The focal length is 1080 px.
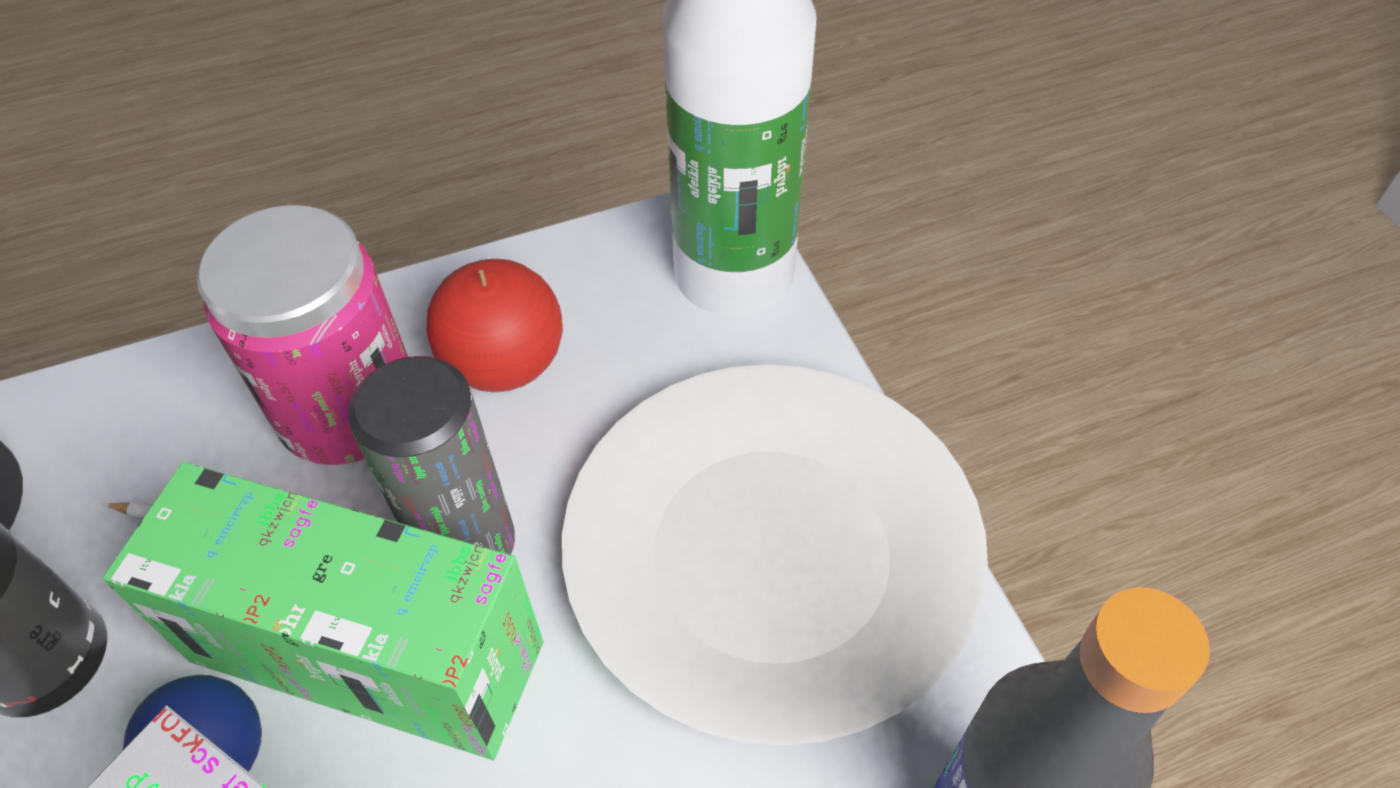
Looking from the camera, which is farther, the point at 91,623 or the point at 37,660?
the point at 91,623

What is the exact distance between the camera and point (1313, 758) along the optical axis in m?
1.194

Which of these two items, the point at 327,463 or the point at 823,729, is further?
the point at 327,463

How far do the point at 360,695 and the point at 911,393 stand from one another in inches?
43.38

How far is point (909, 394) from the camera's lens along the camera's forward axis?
148.6 cm

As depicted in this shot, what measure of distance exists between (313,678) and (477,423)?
0.137m

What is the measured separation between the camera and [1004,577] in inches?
52.16

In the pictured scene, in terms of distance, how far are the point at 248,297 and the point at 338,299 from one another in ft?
0.133

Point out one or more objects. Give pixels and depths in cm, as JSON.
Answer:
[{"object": "bottle", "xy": [1086, 703], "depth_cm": 31.5}, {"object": "jar", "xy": [299, 322], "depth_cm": 50.8}]

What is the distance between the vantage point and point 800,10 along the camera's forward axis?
515 mm

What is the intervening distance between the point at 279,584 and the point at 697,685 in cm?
19.4

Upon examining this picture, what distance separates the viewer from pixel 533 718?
0.521 meters

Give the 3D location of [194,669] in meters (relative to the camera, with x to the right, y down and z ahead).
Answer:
(-0.250, 0.136, 0.537)

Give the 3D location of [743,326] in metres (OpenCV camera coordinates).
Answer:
(0.026, -0.041, 0.659)

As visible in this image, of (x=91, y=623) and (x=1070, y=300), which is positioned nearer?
(x=91, y=623)

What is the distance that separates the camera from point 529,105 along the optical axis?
6.053ft

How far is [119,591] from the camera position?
1.542 ft

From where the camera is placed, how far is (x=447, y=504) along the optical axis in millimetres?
492
